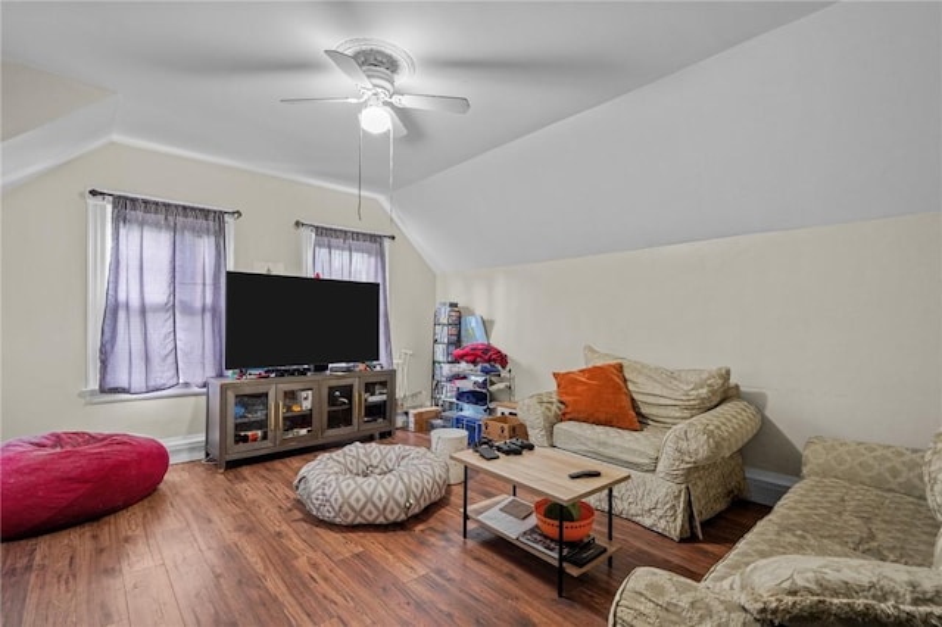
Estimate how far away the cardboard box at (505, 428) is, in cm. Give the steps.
Opposite edges: (482, 430), (526, 427)
Physical size across the view ≈ 40.6 cm
Apparent size = √((526 − 482)² + (430 − 427)²) = 44 px
Focal length ≈ 440 px
Depth = focal length × physical size ÷ apparent size = 440 × 40.6 ÷ 44 = 406.0 cm
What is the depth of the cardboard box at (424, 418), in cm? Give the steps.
Opposite edges: (407, 414), (440, 414)
Physical size across the view ≈ 35.2 cm
Apparent size = 440 − 407 = 33 px
Depth = focal length × physical size ÷ apparent size = 440 × 35.2 ÷ 33 = 469.3 cm
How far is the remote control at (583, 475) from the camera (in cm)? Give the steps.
Opposite edges: (568, 475), (601, 473)
Physical size across the view ≈ 16.5 cm
Apparent size = √((601 − 568)² + (475 − 473)²) = 33 px
Depth = focal length × physical size ÷ apparent size = 440 × 16.5 ÷ 33 = 220.0 cm
